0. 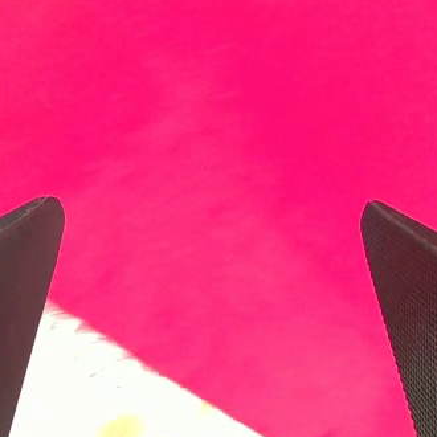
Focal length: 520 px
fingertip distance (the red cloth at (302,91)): 16cm
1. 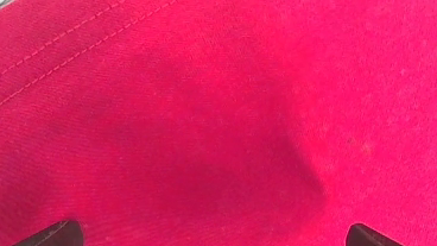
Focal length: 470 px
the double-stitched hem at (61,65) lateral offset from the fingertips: left by 4cm
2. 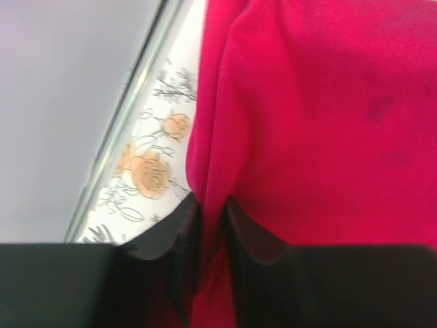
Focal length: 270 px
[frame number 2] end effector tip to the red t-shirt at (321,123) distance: 7cm
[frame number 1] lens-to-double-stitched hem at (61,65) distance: 13cm
